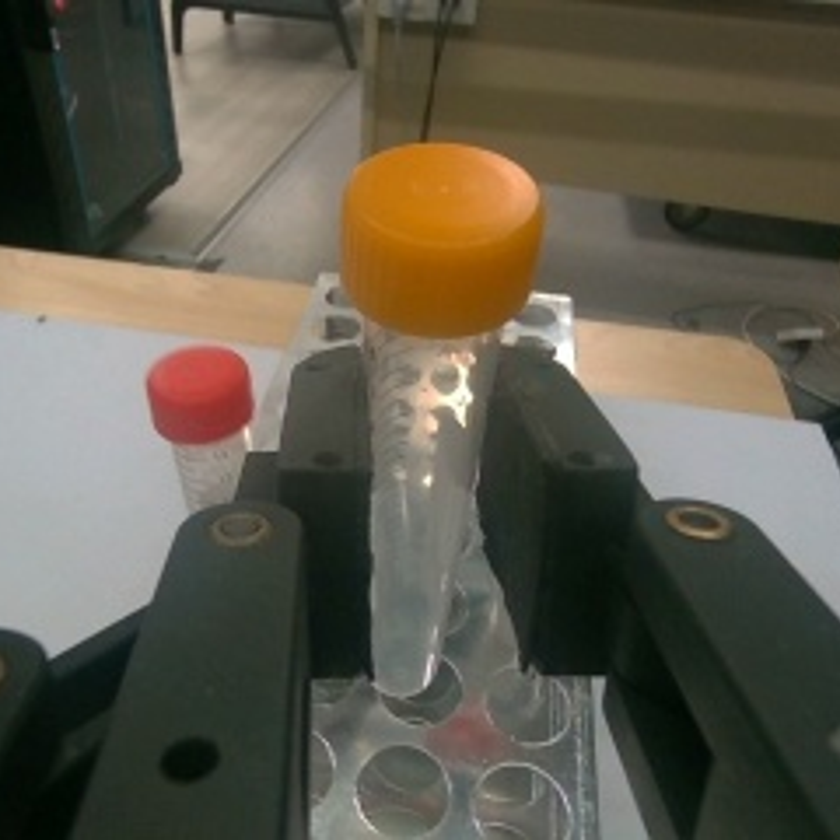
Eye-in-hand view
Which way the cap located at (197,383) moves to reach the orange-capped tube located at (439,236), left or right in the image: right.
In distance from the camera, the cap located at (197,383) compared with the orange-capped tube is farther.
